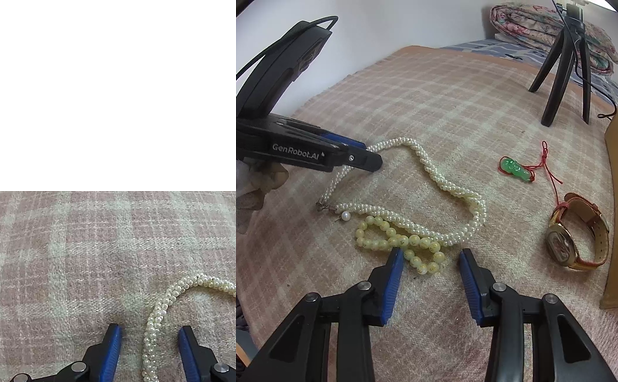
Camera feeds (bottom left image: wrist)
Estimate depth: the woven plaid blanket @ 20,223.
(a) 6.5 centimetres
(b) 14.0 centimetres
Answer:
b
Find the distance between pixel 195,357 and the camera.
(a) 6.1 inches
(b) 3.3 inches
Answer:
b
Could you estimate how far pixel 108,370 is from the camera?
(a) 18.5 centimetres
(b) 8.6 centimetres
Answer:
b
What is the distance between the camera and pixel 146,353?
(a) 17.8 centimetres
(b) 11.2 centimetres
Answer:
b
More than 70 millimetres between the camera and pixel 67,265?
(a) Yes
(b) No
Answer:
a
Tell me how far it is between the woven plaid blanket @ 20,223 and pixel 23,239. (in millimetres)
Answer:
17 millimetres
